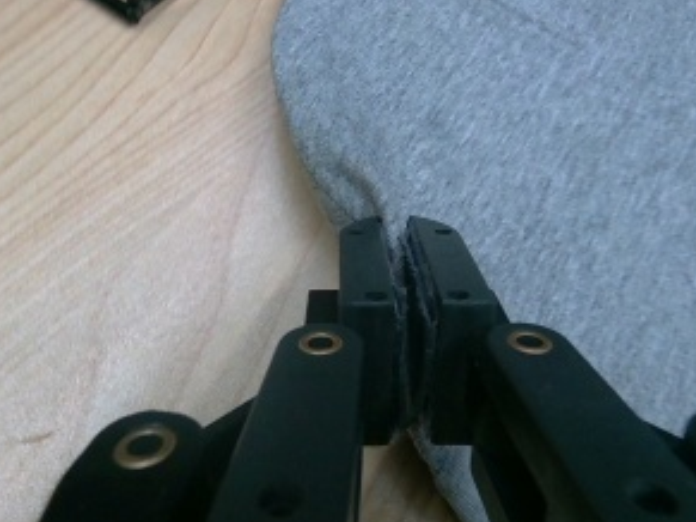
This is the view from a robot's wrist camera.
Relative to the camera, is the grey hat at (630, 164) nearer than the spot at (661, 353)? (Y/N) N
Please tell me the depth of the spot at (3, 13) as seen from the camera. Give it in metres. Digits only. 0.14
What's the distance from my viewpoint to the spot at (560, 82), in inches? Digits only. 5
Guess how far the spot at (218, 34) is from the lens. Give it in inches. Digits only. 6
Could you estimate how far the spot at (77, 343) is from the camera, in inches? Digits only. 4
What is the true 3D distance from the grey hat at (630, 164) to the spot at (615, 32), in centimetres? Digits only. 5
